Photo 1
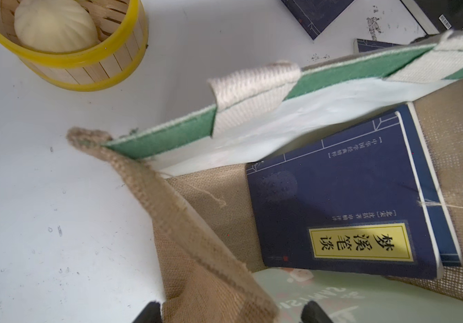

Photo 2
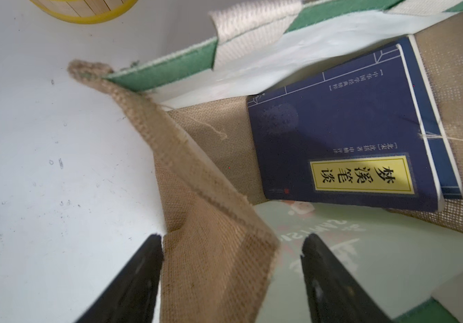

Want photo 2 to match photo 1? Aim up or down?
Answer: up
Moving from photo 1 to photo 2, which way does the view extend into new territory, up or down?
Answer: down
